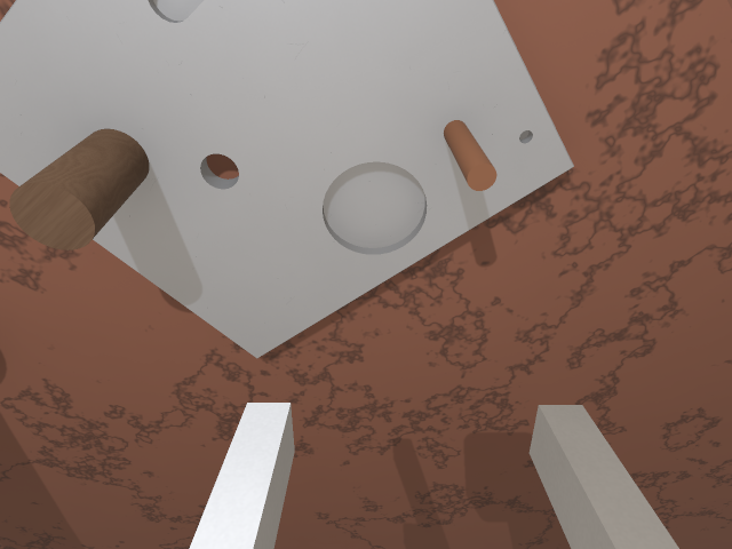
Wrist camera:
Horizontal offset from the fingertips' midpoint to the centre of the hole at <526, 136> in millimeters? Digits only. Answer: 66
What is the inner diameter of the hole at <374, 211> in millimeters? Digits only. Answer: 49
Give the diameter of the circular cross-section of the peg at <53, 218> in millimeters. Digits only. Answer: 26
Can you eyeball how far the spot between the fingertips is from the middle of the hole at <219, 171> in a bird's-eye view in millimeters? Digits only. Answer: 71
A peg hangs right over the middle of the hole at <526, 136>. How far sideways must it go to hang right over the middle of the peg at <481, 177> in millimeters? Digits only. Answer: 31
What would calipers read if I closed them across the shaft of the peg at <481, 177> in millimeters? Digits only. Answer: 10
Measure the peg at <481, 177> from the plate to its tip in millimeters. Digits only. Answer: 45
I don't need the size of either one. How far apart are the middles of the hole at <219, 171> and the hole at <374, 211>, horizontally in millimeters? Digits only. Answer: 71
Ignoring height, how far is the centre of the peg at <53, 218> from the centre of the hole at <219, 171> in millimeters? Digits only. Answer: 42
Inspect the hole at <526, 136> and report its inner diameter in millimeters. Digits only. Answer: 6
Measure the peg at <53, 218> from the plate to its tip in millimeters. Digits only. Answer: 51
